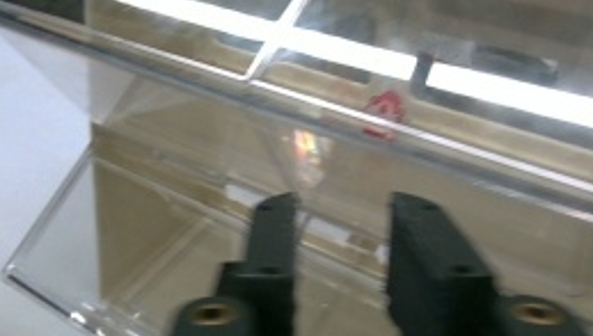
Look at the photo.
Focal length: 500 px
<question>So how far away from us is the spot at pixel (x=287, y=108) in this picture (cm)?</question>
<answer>13.6 cm.</answer>
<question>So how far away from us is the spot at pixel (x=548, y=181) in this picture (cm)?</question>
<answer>11.2 cm.</answer>
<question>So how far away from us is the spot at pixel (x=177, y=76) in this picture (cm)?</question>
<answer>15.1 cm.</answer>
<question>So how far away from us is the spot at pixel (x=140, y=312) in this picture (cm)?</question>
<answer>32.1 cm.</answer>
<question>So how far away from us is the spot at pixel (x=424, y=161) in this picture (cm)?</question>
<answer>9.8 cm.</answer>
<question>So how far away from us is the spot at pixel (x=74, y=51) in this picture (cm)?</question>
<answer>17.0 cm.</answer>
